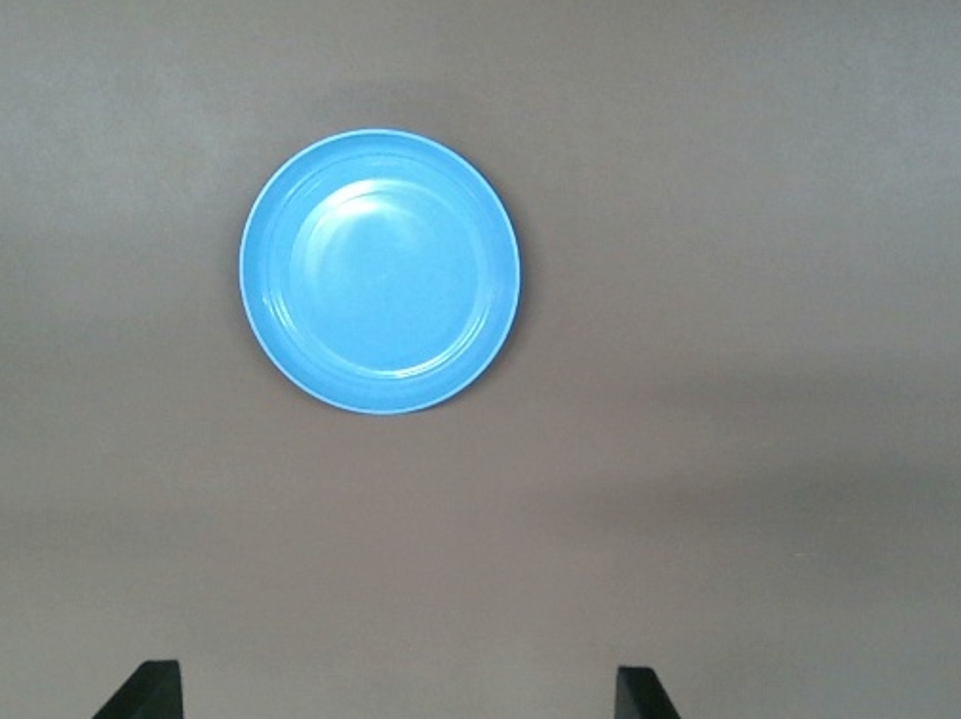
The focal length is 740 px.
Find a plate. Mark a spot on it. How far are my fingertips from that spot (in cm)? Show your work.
Where the fingertips would meet: at (405, 680), depth ~ 16.4 cm
Plate: at (379, 246), depth ~ 53.6 cm
Ahead = object depth - fingertip depth = 53.6 - 16.4 = 37.2 cm
Right of the fingertips ~ -4.3 cm
Down from the fingertips ~ -18.0 cm
Total distance = sqrt(ahead**2 + right**2 + down**2) = sqrt(37.2**2 + (-4.3)**2 + (-18.0)**2) = 41.5 cm
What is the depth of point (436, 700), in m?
0.628
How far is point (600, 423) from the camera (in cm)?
56.4
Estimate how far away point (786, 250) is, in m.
0.528
